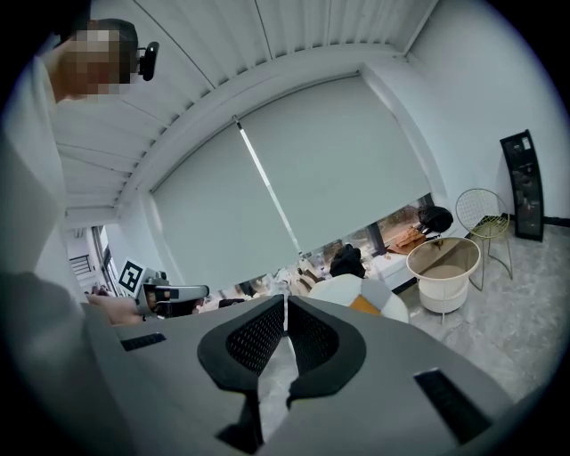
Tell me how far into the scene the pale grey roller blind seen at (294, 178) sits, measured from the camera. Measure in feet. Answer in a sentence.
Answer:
The depth is 4.2 feet.
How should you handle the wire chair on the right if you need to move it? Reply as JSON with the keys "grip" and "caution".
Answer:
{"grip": "hold it firmly by its wire frame", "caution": "lift it rather than dragging it, and keep its thin legs clear of nearby furniture"}
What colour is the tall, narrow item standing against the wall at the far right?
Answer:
It is black.
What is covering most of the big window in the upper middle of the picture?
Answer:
Roller blinds
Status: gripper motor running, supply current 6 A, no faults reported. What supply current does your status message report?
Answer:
6 A
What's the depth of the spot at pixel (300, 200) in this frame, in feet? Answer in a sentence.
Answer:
I'd say 4.2 feet.
